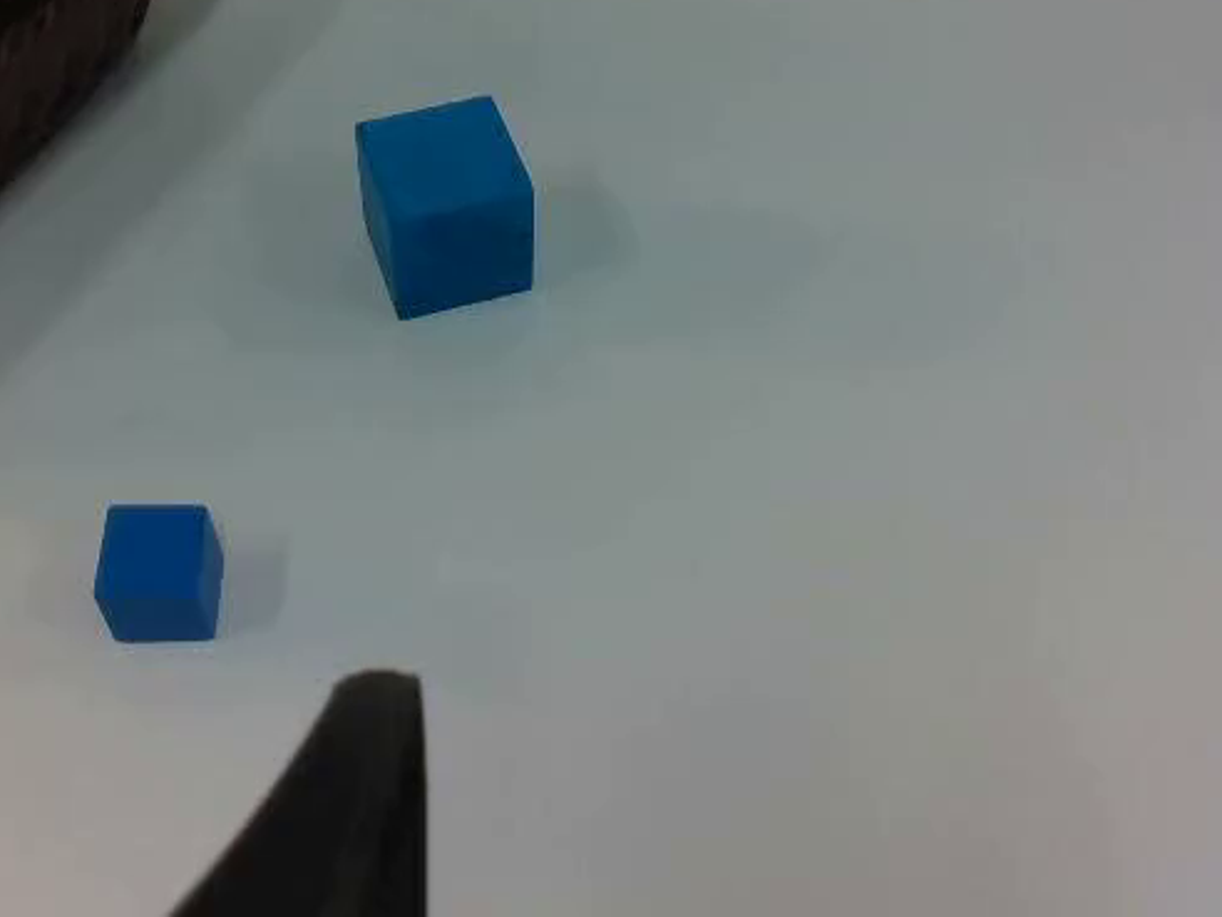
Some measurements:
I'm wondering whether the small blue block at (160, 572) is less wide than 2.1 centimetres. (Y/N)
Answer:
N
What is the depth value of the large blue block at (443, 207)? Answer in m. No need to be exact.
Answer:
0.49 metres
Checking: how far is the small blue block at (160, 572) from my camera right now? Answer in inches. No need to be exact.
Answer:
17 inches
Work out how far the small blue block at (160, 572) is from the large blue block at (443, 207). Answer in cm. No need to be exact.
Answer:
15 centimetres
